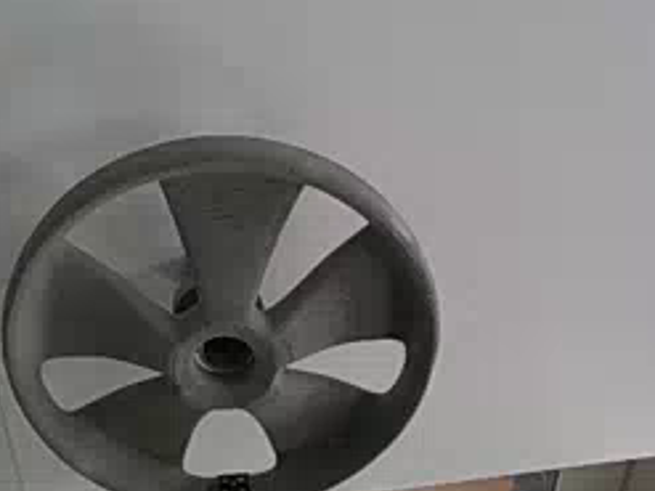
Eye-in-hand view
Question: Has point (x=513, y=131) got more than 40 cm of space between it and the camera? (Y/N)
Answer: Y

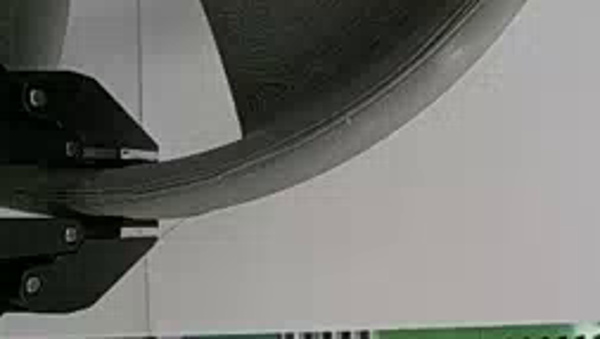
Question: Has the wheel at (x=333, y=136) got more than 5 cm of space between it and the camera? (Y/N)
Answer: Y

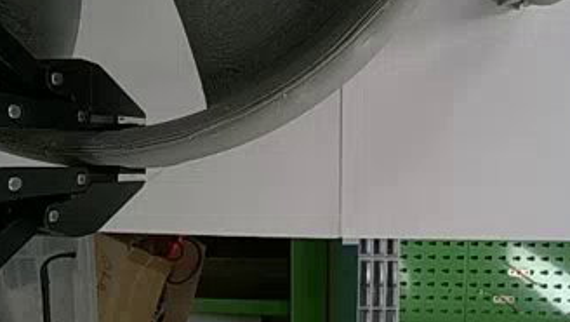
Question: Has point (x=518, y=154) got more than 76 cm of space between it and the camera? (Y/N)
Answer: N

